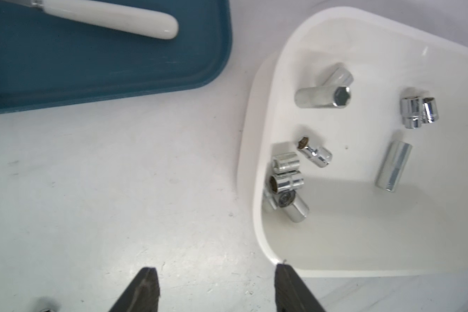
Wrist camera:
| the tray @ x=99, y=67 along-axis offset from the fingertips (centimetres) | 10.8 |
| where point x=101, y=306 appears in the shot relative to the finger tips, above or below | below |
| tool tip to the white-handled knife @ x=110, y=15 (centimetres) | 15.1 |
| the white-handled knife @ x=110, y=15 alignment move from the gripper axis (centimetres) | 6.2 left, 8.6 up |
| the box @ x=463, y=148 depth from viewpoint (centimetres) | 23.1 |
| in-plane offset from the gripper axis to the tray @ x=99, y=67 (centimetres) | 7.6 left, 5.5 up |
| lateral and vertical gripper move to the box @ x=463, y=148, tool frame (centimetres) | 25.0 right, 2.3 down |
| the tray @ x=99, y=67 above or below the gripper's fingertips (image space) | above |
